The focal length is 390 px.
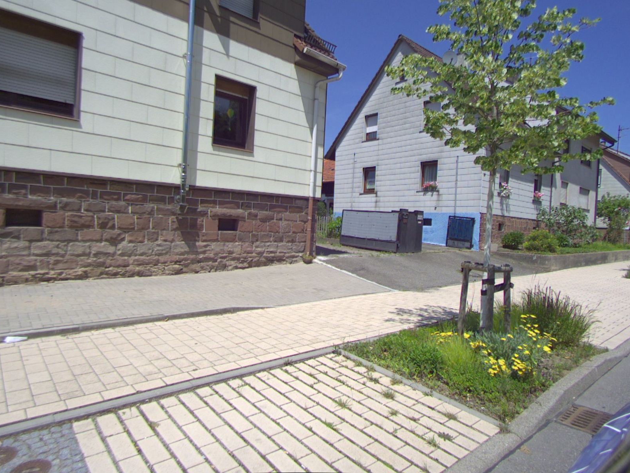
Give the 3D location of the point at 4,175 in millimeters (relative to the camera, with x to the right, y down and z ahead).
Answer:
(-4888, -915, 5978)

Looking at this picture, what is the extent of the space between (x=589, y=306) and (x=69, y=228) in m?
9.93

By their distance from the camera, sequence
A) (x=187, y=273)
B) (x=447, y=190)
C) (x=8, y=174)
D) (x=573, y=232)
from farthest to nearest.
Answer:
(x=573, y=232), (x=447, y=190), (x=187, y=273), (x=8, y=174)

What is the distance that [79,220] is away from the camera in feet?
21.9

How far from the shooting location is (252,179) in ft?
29.4

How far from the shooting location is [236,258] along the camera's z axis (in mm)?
8832

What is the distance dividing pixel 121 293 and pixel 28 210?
2.22m

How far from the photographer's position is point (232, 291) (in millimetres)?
6943

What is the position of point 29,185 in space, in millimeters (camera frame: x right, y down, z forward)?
(-4659, -794, 6225)

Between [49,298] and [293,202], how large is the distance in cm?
569

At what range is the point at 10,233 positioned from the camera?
609cm

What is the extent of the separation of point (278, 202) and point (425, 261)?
5.28m

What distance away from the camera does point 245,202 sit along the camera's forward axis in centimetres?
891

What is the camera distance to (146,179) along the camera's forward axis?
7.38 m

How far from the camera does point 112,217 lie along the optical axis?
7.05 m

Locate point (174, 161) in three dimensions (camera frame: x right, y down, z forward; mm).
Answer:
(-2814, -1455, 7725)

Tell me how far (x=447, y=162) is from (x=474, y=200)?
82.4 inches

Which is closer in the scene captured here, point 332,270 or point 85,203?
point 85,203

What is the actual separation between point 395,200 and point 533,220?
7104 millimetres

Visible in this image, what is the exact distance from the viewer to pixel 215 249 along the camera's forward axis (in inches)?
333

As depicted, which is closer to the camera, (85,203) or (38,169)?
(38,169)

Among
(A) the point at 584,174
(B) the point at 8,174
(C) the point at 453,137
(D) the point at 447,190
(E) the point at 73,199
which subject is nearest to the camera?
(C) the point at 453,137

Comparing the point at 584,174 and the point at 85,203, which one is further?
the point at 584,174
